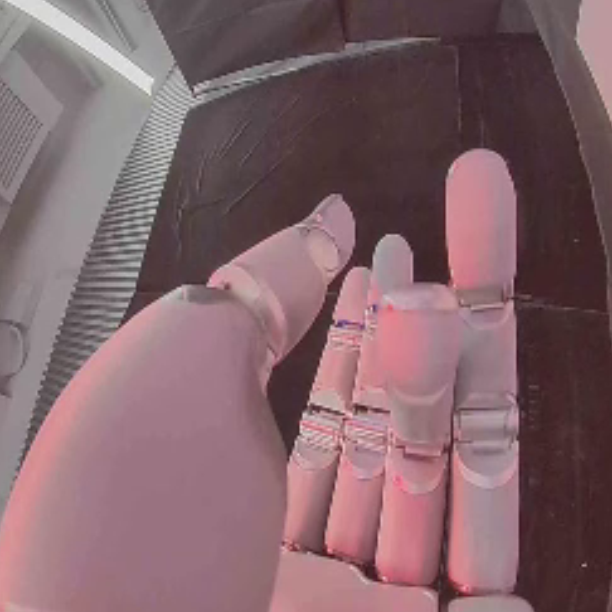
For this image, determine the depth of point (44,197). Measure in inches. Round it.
approximately 58 inches
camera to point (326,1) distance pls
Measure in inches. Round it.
approximately 37 inches
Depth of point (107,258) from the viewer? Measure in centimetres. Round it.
approximately 123 centimetres
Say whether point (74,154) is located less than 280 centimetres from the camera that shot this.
yes
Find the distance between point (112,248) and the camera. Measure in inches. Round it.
approximately 48 inches
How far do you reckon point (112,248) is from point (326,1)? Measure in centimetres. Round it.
approximately 106 centimetres
